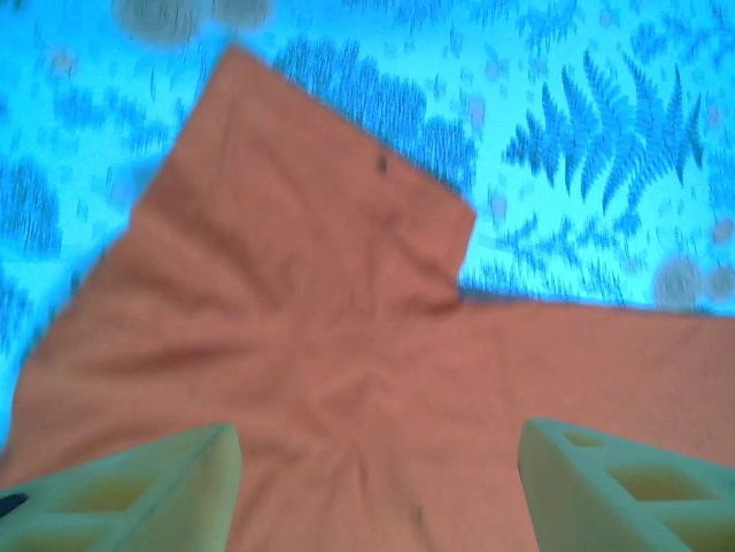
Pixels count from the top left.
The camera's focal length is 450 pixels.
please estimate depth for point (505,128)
Somewhere near 0.273 meters.
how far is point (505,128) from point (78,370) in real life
Around 0.275 meters, point to point.
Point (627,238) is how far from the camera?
Point (627,238) sits about 0.302 meters away.
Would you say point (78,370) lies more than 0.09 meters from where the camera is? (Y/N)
Y
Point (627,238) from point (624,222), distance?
Around 0.011 meters, point to point.
